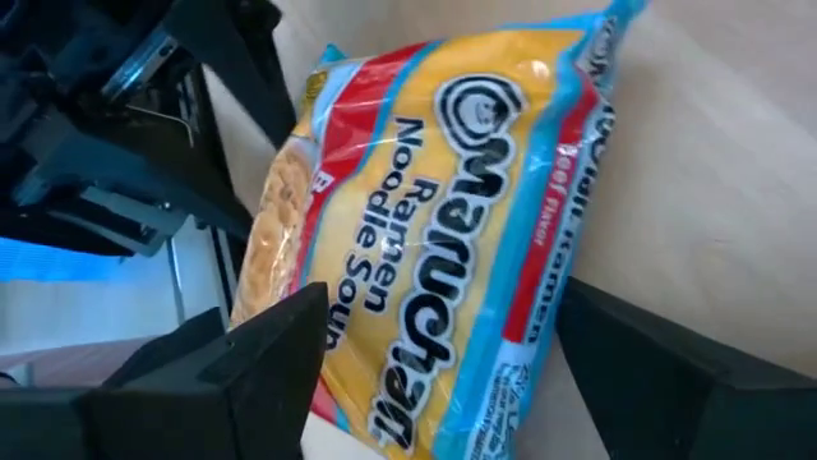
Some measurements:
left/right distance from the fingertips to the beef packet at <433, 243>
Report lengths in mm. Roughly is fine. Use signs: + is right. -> -5
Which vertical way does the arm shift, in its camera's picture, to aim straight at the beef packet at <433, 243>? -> up
